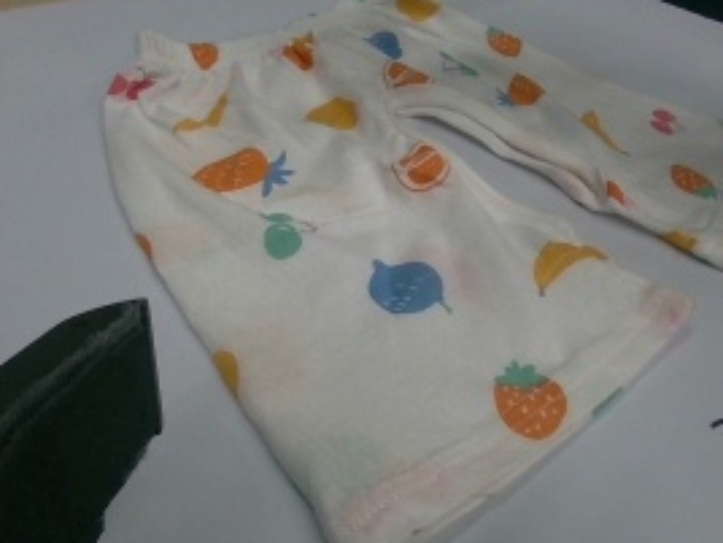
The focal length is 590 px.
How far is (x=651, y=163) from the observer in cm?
30.5

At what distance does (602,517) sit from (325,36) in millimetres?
293

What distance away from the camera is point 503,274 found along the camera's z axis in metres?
0.222

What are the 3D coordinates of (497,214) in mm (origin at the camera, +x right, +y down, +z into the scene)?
(59, -24, 250)

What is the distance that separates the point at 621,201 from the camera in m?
0.265

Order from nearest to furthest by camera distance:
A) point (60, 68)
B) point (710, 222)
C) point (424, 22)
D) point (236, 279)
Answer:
point (236, 279), point (710, 222), point (60, 68), point (424, 22)

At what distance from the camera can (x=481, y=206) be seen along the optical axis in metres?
0.248

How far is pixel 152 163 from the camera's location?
0.824 feet

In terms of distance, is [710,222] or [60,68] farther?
[60,68]

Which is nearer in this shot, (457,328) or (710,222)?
(457,328)

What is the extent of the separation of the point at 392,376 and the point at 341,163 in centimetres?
11.3

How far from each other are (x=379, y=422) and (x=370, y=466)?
1.5 centimetres

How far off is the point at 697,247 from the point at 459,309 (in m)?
0.122

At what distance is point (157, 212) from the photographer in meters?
0.230

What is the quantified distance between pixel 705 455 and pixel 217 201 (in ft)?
0.642

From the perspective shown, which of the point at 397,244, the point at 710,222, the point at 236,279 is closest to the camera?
the point at 236,279

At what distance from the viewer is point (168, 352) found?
0.186 meters

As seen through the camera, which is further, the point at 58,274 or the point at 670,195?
the point at 670,195

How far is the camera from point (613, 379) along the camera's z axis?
7.57 inches

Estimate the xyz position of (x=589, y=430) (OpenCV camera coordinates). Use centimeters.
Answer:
(7.2, 5.0, 18.0)

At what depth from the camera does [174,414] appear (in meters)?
0.169

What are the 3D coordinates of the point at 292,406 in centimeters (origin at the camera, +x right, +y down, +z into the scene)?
(-2.0, 4.0, 17.2)
